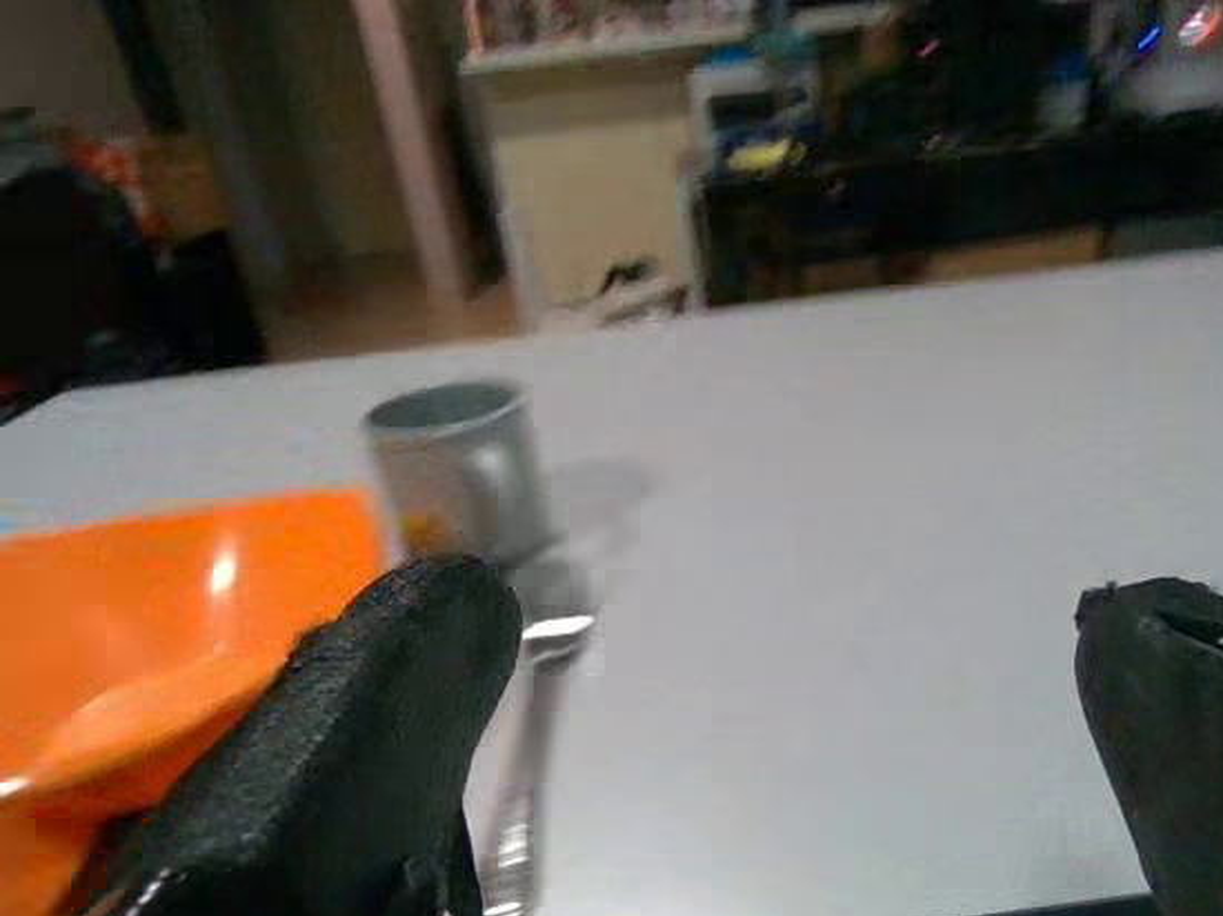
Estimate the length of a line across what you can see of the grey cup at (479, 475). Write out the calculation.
Real size ≈ 7.3 cm
Endpoints: (390, 496), (537, 462)
Size in the image = √((537 - 390)² + (496 - 462)²) = 151 px
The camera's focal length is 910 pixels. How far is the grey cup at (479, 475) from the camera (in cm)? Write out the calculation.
Distance from the camera = focal length · real size / size in the image = 910 · 7.3 / 151 = 44.0 cm
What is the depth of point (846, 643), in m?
0.367
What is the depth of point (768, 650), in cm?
37.0
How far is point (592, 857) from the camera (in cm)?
28.1
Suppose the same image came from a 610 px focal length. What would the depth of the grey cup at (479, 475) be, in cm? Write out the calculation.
Distance from the camera = focal length · real size / size in the image = 610 · 7.3 / 151 = 29.5 cm
